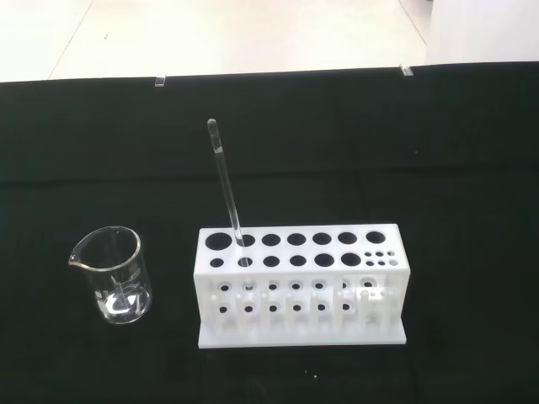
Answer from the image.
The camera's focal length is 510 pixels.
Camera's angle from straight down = 49 degrees
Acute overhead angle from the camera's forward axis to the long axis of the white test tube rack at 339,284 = 90 degrees
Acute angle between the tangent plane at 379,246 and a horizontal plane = 5 degrees
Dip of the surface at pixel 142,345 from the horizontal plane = 0 degrees
